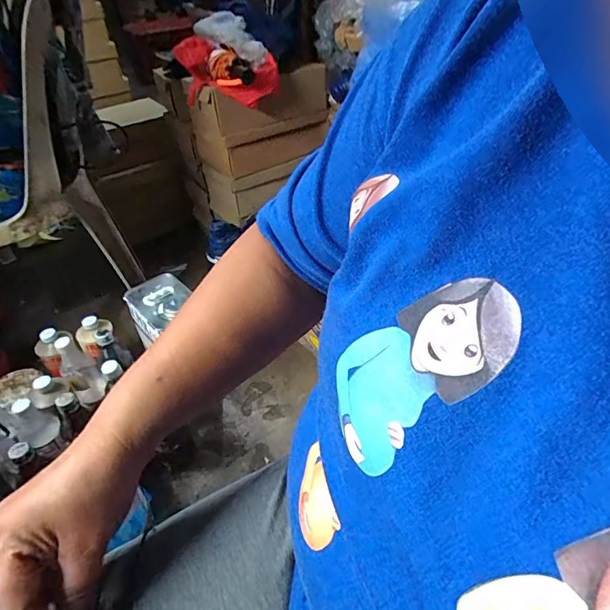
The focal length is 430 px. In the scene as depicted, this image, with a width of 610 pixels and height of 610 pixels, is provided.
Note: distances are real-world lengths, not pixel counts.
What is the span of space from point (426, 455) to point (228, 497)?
0.781 ft

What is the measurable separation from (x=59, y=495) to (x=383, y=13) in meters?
0.739

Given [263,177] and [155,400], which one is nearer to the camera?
[155,400]

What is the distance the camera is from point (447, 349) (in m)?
0.163

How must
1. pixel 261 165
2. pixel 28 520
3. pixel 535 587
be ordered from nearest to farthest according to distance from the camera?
1. pixel 535 587
2. pixel 28 520
3. pixel 261 165

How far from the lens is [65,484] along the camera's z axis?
26.0 centimetres

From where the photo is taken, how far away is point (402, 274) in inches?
7.23

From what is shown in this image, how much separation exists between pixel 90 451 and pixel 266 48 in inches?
38.27

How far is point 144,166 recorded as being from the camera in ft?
4.186

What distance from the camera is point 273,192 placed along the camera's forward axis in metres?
1.154

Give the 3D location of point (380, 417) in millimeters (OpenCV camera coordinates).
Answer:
(30, 45, 170)

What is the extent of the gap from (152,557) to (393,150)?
0.312 m

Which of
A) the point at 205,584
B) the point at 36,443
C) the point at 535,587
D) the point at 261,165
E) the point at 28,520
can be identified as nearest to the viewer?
the point at 535,587

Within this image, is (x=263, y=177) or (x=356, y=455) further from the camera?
(x=263, y=177)

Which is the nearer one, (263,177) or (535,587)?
(535,587)

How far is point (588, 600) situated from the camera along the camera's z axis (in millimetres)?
109

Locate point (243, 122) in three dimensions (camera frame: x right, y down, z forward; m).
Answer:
(-0.139, -0.412, 0.976)

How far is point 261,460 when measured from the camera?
32.55 inches

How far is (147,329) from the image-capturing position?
2.723 ft

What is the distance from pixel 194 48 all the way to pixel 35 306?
784mm

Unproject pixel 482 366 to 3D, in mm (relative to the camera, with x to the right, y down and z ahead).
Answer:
(63, 22, 154)

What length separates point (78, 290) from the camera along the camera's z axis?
1.215 meters

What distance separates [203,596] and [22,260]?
1285 mm
